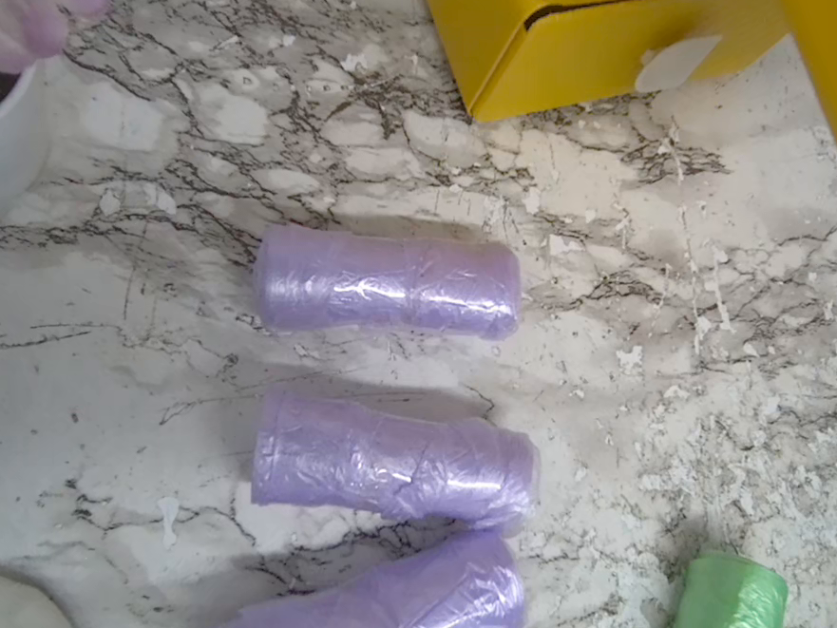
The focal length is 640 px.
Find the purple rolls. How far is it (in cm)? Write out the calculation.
Location: (382, 468)
Endpoints: (256, 441), (536, 473)
Apparent size = √((536 − 256)² + (473 − 441)²) = 282 px
Actual size ≈ 9.8 cm
Depth = focal length × actual size / apparent size = 640 × 9.8 / 282 = 22.2 cm
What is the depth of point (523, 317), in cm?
28.4
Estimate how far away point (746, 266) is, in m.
0.332
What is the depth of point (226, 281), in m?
0.247
